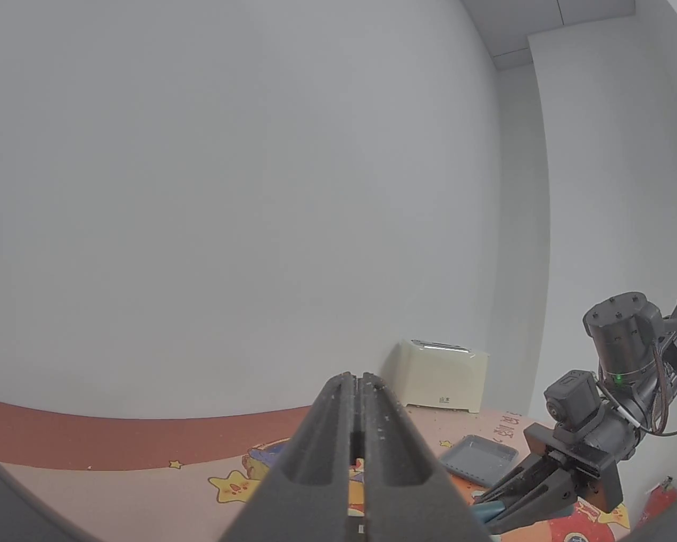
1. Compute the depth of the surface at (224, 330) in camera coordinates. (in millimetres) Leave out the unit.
426
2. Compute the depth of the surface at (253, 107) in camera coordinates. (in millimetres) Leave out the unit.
416
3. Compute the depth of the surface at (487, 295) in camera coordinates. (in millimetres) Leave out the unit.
1309
